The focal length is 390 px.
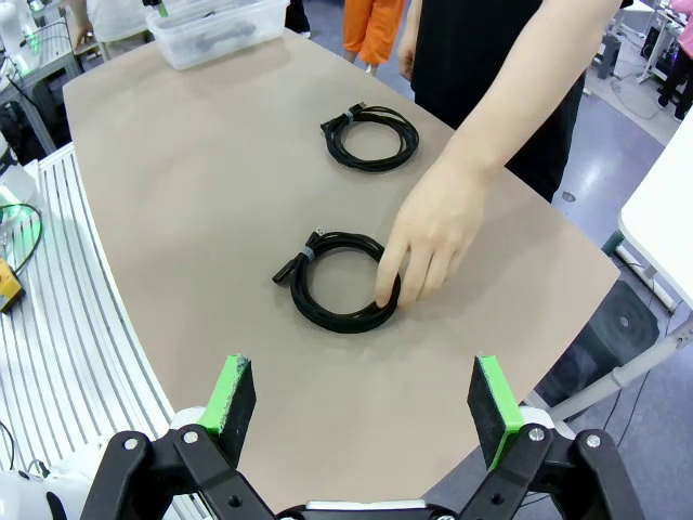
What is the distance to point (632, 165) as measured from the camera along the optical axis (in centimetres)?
209.8

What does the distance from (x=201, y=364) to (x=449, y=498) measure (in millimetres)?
1071

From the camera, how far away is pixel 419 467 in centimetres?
35.5

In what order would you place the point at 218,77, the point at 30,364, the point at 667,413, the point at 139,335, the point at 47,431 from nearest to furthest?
the point at 139,335 → the point at 47,431 → the point at 30,364 → the point at 218,77 → the point at 667,413

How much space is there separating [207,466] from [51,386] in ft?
2.16

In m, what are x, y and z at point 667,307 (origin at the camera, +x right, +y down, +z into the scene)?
(1.570, 0.188, 1.454)

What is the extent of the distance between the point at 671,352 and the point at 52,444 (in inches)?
47.98

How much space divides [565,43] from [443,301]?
0.36m

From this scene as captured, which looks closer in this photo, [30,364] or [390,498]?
[390,498]

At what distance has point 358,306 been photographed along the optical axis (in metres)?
0.45

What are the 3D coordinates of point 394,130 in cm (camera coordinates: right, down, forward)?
(7.9, -23.8, 64.0)

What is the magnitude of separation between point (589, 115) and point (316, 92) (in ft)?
8.68

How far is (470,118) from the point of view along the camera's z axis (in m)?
0.40

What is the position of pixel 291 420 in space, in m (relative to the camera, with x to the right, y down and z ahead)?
(-0.058, 0.156, 0.378)

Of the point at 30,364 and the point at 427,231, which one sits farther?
the point at 30,364

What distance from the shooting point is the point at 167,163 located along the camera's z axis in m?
0.58

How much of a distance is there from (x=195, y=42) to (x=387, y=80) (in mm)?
1905

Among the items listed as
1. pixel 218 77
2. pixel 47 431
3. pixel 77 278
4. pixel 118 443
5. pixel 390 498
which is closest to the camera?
pixel 118 443

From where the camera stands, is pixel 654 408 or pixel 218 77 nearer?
pixel 218 77

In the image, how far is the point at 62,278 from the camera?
623mm

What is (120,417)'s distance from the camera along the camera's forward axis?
19.50 inches

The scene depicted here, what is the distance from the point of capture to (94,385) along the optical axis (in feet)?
1.70

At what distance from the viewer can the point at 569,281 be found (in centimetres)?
48.3
